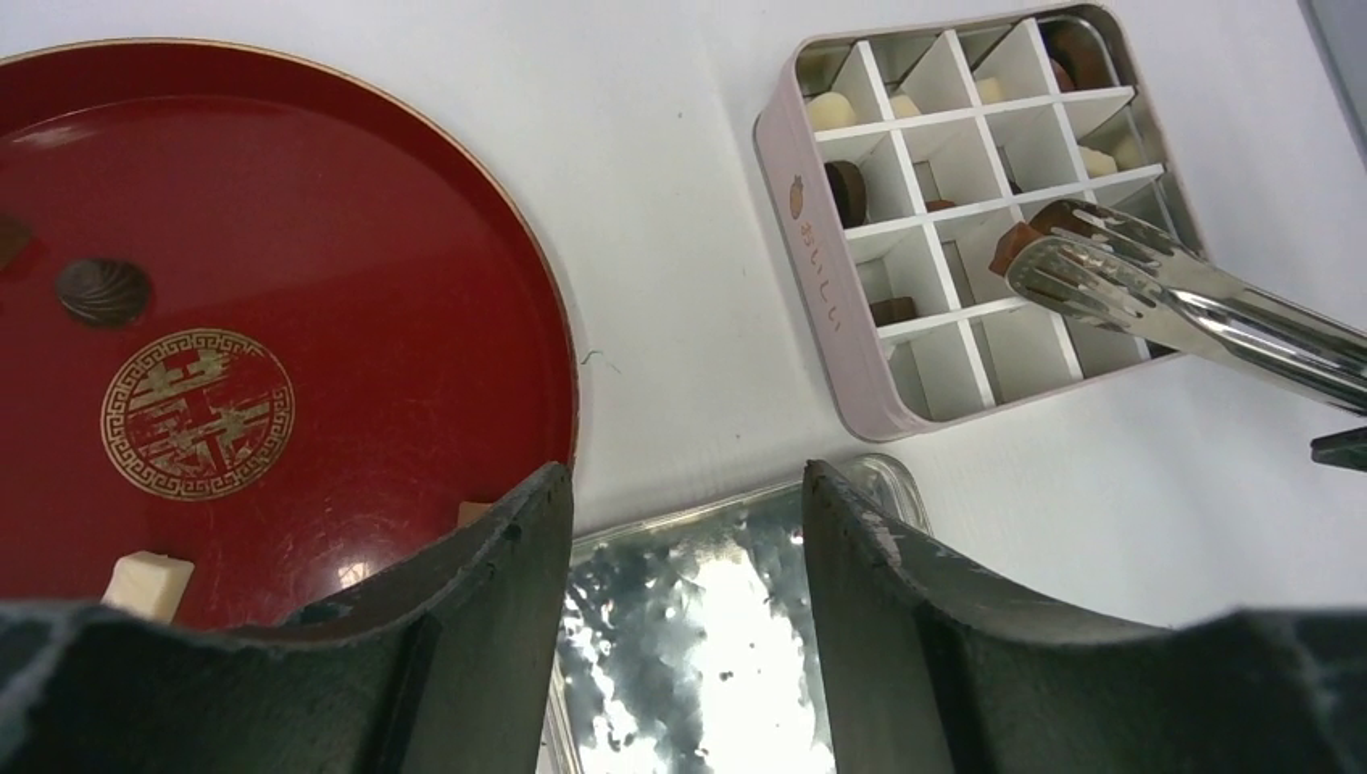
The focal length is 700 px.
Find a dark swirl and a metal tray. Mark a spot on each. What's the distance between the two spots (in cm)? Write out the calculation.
Dark swirl: pixel (103, 291), depth ≈ 26.8 cm
Metal tray: pixel (708, 647), depth ≈ 30.6 cm
Difference in the image plane ≈ 28.1 cm
Depth difference = 30.6 - 26.8 = 3.8 cm
Straight-line distance = √(difference in the image plane² + depth difference²) = √(28.1² + 3.8²) = 28.4 cm
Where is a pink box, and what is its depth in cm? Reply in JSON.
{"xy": [822, 260], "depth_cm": 31.6}
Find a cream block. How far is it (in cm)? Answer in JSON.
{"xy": [150, 576], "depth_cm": 25.6}
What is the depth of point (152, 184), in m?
0.291
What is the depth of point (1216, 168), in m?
0.415
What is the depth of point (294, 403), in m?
0.288
